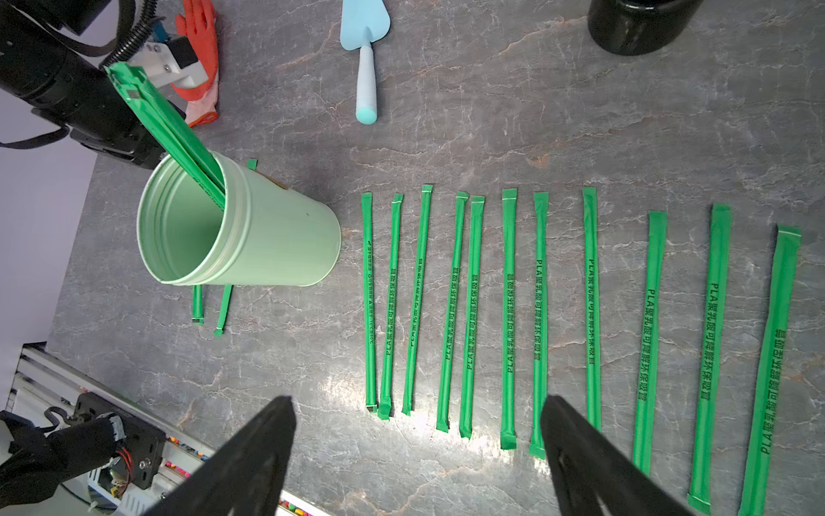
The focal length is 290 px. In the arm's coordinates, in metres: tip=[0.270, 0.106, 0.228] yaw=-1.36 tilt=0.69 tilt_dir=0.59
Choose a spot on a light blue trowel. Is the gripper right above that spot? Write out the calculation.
Light blue trowel: pixel (365, 18)
Spot straight below the gripper: (476, 339)
Gap right in the image ≈ -0.133 m
Gap up in the image ≈ 0.379 m
Image right, in the arm's axes = (cos(yaw), sin(yaw)) = (cos(-1.36), sin(-1.36)) = (0.209, -0.978)
Image up, in the arm's axes = (-sin(yaw), cos(yaw)) = (0.978, 0.209)
Move = gap right × image right + gap up × image up = -0.133 × (0.209, -0.978) + 0.379 × (0.978, 0.209) = (0.343, 0.209) m
New position = tip + move = (0.270, 0.106) + (0.343, 0.209) = (0.613, 0.315) m
Distance to move = √(0.343² + 0.209²) = 0.402 m
Lined up (within 0.02 m)? 0.402 ≥ 0.02, so no
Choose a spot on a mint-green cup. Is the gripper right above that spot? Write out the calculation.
Mint-green cup: pixel (270, 241)
Spot straight below the gripper: (476, 339)
Gap right in the image ≈ -0.176 m
Gap up in the image ≈ 0.086 m
Image right, in the arm's axes = (cos(yaw), sin(yaw)) = (cos(-1.36), sin(-1.36)) = (0.209, -0.978)
Image up, in the arm's axes = (-sin(yaw), cos(yaw)) = (0.978, 0.209)
Move = gap right × image right + gap up × image up = -0.176 × (0.209, -0.978) + 0.086 × (0.978, 0.209) = (0.047, 0.190) m
New position = tip + move = (0.270, 0.106) + (0.047, 0.190) = (0.317, 0.296) m
Distance to move = √(0.047² + 0.190²) = 0.196 m
Lined up (within 0.02 m)? 0.196 ≥ 0.02, so no
